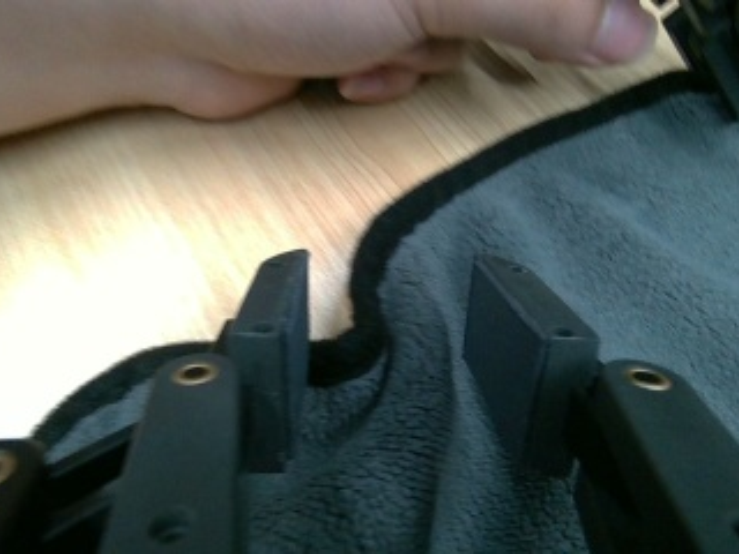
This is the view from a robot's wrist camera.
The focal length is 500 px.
How far does the camera sit from the spot at pixel (606, 98)? [inches]
About 7 inches

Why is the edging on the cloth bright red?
It isn't; the edging is black.

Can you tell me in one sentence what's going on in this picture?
A black two-jawed gripper is positioned over a fuzzy blue-grey cloth with a dark border on a light wooden surface, with a person's hand nearby.

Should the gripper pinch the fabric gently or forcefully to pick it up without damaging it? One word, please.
Gently

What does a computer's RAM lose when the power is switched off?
The data stored in it

